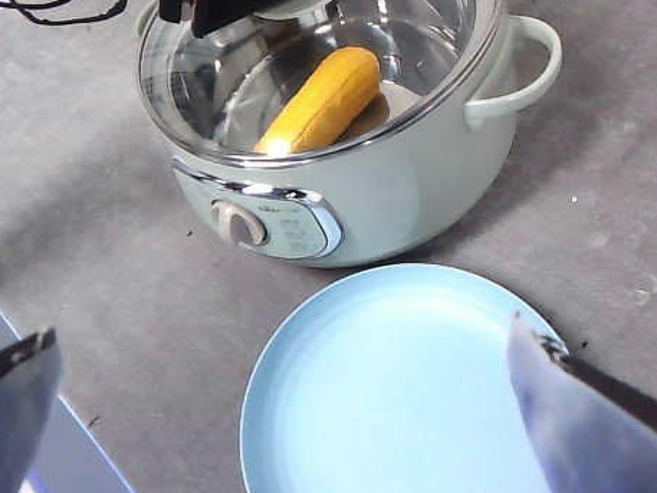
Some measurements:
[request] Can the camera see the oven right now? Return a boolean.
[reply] False
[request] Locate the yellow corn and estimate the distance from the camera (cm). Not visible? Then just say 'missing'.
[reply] x=324, y=99, 44 cm
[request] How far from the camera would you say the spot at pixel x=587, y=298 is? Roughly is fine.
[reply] 42 cm or so.
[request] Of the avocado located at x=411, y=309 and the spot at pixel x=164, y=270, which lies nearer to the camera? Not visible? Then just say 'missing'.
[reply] missing
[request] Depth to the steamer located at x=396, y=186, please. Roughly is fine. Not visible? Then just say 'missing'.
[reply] It's about 38 cm away.
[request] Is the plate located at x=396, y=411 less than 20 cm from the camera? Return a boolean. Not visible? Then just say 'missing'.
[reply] False.
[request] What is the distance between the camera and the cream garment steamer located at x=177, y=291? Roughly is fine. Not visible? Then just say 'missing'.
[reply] missing
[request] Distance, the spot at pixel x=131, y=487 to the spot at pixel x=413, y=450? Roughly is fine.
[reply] I get 19 cm.
